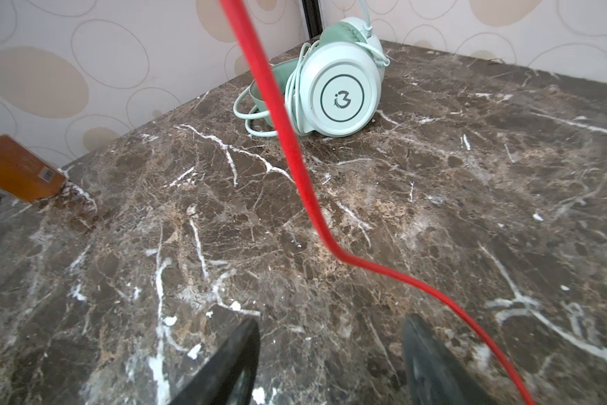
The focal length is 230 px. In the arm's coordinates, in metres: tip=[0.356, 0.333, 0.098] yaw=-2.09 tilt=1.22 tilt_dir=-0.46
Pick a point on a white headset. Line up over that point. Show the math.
White headset: at (330, 82)
Going straight down, the gripper lands at: (351, 366)
Error right in the image ≈ 0.001 m
Error up in the image ≈ 0.231 m
Image right, in the arm's axes = (cos(yaw), sin(yaw)) = (cos(-2.09), sin(-2.09)) = (-0.496, -0.868)
Image up, in the arm's axes = (-sin(yaw), cos(yaw)) = (0.868, -0.496)
Move = error right × image right + error up × image up = 0.001 × (-0.496, -0.868) + 0.231 × (0.868, -0.496) = (0.200, -0.115) m
Goal = tip + move = (0.356, 0.333) + (0.200, -0.115) = (0.556, 0.218) m
Length of the move = √(0.200² + (-0.115)²) = 0.231 m
Lined up already (within 0.02 m)? 0.231 ≥ 0.02, so no
